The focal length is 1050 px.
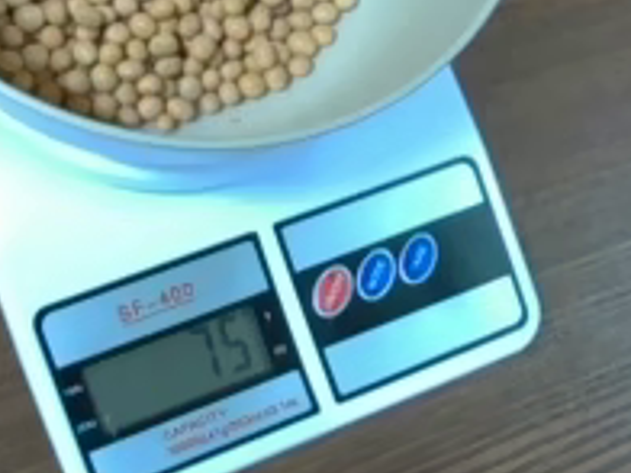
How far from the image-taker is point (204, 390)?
0.29 m

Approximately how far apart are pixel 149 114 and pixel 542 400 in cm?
15.6

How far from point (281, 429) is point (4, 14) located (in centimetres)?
13.6

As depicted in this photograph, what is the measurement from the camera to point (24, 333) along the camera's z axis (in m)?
0.28

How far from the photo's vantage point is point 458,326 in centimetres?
31.8

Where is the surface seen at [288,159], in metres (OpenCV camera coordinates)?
(-0.008, -0.022, 0.306)

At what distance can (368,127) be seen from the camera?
1.032 ft

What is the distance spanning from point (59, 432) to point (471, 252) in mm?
133

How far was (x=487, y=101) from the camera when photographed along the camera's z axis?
13.95 inches

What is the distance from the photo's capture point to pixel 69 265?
284 mm

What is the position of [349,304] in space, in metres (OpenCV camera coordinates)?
(0.009, 0.020, 0.308)

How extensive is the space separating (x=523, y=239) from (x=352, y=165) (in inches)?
2.76

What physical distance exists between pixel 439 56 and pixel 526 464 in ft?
0.48

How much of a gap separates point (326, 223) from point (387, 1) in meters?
0.07

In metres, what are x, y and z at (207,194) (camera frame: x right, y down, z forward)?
(-0.031, -0.012, 0.298)

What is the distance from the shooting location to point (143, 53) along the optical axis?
273 mm

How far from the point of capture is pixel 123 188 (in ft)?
0.95

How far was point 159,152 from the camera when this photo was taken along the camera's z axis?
225mm
